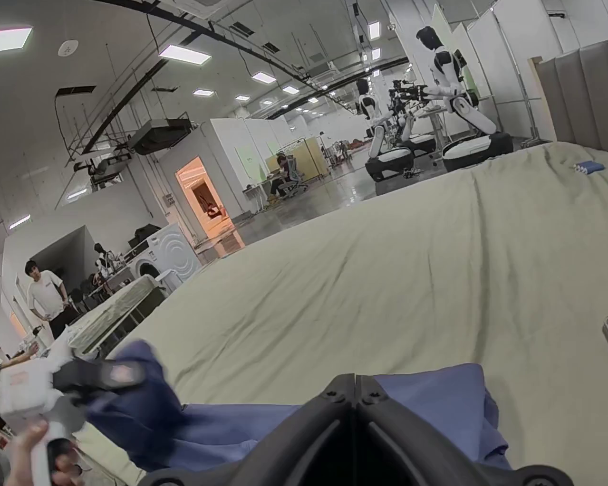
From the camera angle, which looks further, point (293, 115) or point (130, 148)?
point (293, 115)

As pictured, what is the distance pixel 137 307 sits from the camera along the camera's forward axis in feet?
6.570

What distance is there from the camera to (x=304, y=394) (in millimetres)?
316

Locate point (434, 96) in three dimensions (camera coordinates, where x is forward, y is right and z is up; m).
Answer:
(2.022, 1.110, 1.355)

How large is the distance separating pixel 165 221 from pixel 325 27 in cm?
748.0

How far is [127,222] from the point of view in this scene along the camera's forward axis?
22.398 feet

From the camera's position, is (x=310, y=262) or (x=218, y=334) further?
(x=310, y=262)

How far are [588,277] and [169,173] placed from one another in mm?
9300

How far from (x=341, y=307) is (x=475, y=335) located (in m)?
0.246

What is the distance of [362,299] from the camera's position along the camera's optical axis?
460 millimetres

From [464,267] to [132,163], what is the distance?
8.985 meters

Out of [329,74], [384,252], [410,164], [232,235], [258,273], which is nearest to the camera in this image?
[384,252]

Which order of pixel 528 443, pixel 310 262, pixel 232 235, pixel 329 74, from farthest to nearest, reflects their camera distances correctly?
pixel 329 74
pixel 232 235
pixel 310 262
pixel 528 443

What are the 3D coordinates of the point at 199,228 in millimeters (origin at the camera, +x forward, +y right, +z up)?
(8179, -3289, 492)

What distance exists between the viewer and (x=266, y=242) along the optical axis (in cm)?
129.3

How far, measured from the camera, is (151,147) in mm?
6500

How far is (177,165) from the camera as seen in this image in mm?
7765

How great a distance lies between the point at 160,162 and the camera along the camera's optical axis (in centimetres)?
788.1

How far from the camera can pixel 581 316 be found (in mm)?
186

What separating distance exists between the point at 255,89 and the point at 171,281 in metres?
7.719

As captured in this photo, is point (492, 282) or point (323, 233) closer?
point (492, 282)

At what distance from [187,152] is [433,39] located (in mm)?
7379

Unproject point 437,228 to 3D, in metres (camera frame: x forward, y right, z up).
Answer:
(0.574, 0.307, 0.037)
